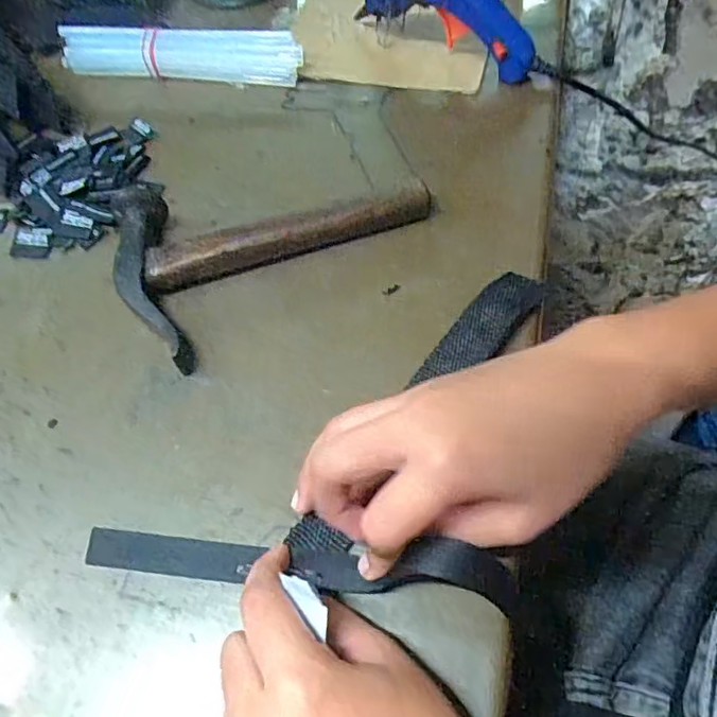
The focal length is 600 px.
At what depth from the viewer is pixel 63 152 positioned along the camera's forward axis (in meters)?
0.420

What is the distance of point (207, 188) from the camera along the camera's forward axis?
0.405 m

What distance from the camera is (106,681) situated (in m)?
0.250

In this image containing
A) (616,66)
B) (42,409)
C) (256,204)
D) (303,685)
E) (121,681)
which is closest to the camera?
(303,685)

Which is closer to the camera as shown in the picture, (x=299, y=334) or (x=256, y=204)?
(x=299, y=334)

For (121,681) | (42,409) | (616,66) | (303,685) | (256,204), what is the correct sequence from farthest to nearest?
1. (616,66)
2. (256,204)
3. (42,409)
4. (121,681)
5. (303,685)

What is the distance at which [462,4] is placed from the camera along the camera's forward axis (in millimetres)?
406

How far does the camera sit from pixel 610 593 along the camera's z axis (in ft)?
1.172

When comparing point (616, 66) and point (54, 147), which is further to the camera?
point (616, 66)

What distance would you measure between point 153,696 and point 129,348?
0.577ft

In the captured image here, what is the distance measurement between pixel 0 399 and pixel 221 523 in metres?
0.148

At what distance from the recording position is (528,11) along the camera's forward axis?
546mm

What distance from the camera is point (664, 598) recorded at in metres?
0.350

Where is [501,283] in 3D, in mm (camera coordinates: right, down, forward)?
(77, -40, 323)

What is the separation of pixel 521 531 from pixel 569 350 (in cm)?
7.2

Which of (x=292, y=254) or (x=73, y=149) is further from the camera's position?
(x=73, y=149)

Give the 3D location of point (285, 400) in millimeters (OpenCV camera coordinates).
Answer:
(-38, 22, 311)

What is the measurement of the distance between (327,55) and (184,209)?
17.9cm

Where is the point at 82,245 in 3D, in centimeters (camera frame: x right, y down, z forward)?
(-17.5, -7.2, 38.1)

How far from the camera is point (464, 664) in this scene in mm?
240

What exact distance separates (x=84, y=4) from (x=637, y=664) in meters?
0.630

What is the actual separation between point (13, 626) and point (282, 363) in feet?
0.558

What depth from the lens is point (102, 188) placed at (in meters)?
0.393
